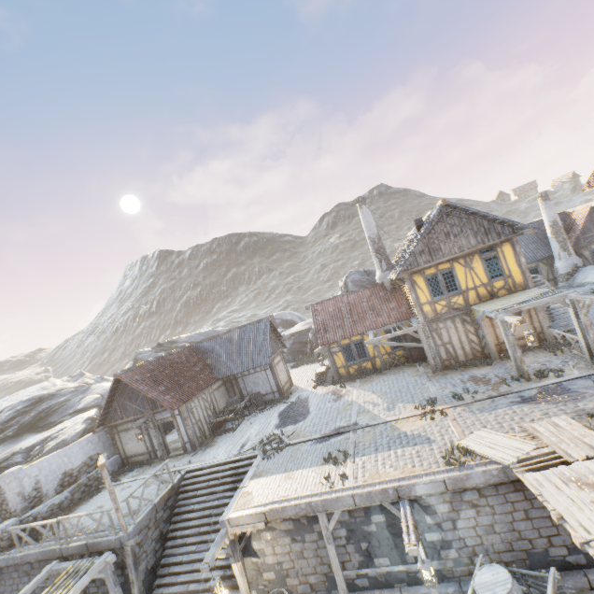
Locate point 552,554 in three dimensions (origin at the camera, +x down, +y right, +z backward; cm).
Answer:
(718, 712, -832)

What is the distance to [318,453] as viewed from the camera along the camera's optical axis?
13.0 meters

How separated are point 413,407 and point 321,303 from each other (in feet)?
36.2

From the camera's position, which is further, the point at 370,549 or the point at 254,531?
the point at 254,531

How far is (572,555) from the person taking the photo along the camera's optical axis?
26.9 feet

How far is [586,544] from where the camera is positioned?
5.87 metres

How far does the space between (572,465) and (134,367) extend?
20875mm

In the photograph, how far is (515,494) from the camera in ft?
28.5

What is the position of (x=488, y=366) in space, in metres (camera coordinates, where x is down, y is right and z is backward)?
(3.63, 9.95, -15.49)

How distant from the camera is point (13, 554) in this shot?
13483mm

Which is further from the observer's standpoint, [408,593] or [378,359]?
[378,359]

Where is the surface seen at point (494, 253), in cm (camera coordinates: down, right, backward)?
(-229, 1053, -1593)

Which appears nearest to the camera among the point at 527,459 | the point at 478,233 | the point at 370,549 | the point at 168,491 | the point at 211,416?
the point at 527,459

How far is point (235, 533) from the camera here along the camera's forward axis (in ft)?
35.4

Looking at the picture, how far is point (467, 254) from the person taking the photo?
16.2m

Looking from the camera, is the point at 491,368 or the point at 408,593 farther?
the point at 491,368

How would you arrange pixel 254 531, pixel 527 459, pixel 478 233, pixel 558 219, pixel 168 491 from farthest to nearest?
pixel 558 219
pixel 478 233
pixel 168 491
pixel 254 531
pixel 527 459

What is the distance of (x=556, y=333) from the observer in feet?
48.5

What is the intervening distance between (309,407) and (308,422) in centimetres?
213

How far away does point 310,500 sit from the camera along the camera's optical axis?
32.9ft

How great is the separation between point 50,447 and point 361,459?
2096 cm

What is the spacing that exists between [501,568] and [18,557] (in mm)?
19049

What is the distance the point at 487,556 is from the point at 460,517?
3.73 ft
